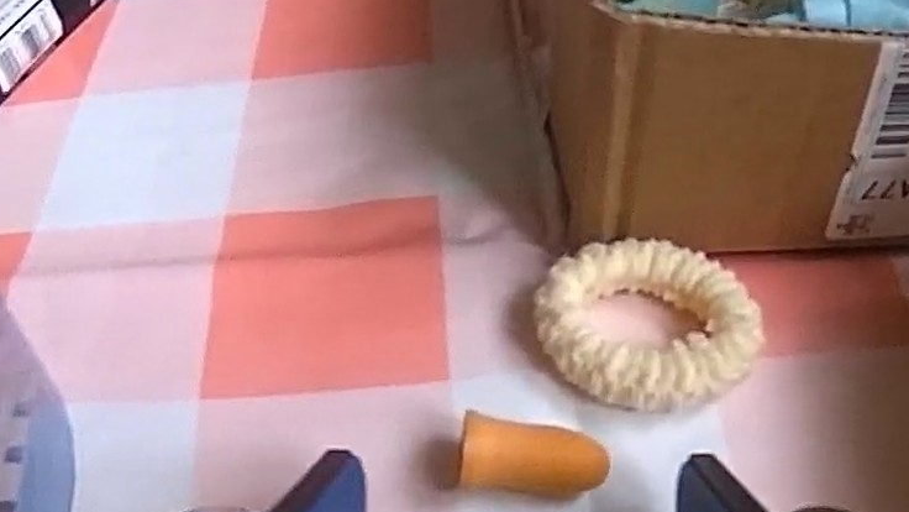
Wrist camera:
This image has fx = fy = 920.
Which 3D move takes the cream scrunchie at <649, 329> to the orange foam earplug at <535, 463>, stated as camera left/right, up/down and forward/back distances?

left 26 mm, down 23 mm, back 32 mm

With the gripper camera view in mind, would the orange foam earplug be narrower than 30 mm? (Y/N)

Y

